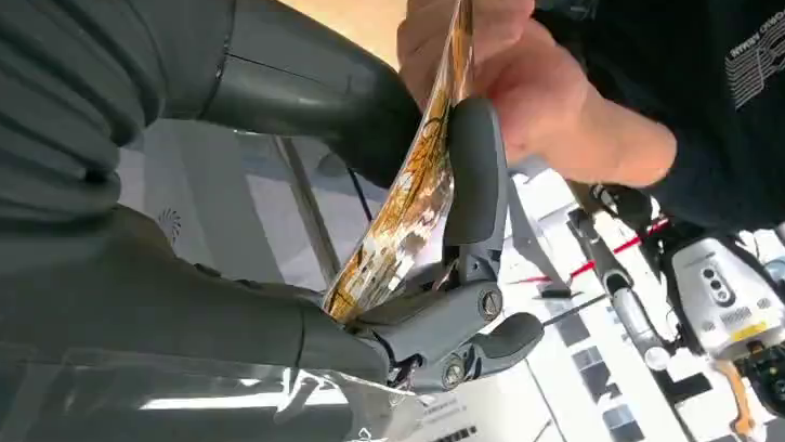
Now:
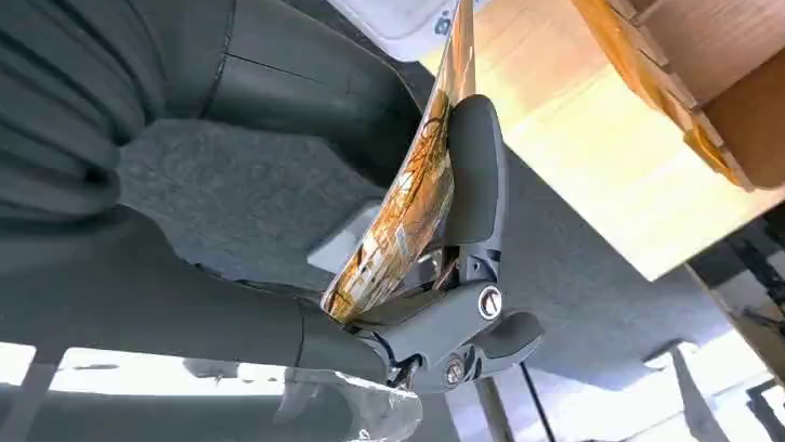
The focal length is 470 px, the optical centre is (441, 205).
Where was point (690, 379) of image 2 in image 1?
[518, 205]
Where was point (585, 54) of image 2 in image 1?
out of view
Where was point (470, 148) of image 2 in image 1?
moved
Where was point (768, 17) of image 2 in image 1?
out of view
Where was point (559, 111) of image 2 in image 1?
out of view
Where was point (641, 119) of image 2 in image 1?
out of view
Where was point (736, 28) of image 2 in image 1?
out of view
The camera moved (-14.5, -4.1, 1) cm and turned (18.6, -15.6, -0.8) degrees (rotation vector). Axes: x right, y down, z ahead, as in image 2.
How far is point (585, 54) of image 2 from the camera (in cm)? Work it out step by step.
Same point in image 1: out of view, so can't triangulate
Estimated depth ~ 30.1 cm
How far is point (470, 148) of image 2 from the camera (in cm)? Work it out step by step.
Same point in image 1: it moved, so can't triangulate
Estimated depth ~ 12.6 cm
